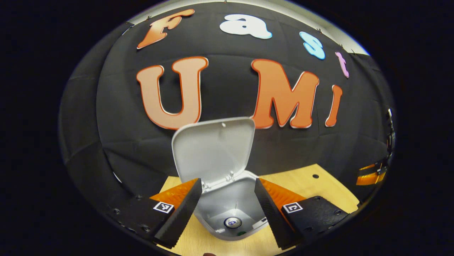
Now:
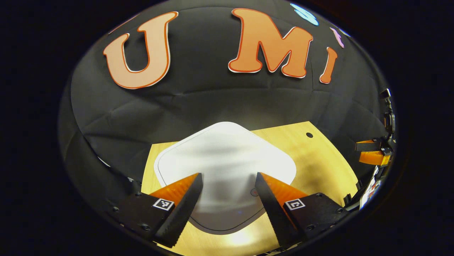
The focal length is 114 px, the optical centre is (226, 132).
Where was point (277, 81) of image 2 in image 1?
[287, 134]
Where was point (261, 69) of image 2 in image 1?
[272, 124]
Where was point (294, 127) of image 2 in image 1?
[302, 170]
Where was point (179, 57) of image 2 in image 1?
[208, 111]
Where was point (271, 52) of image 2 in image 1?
[281, 107]
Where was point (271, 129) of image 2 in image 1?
[280, 174]
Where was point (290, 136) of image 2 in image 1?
[297, 179]
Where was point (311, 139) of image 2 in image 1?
[317, 180]
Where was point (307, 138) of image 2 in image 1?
[313, 179]
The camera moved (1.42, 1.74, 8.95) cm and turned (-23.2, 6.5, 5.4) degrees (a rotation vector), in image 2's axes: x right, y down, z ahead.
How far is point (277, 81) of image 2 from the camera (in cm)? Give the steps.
Match in image 1: (287, 134)
Lens distortion: too large to triangulate
Depth by eye ≈ 40.2 cm
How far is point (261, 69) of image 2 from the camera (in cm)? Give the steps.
Match in image 1: (272, 124)
Lens distortion: too large to triangulate
Depth by eye ≈ 34.0 cm
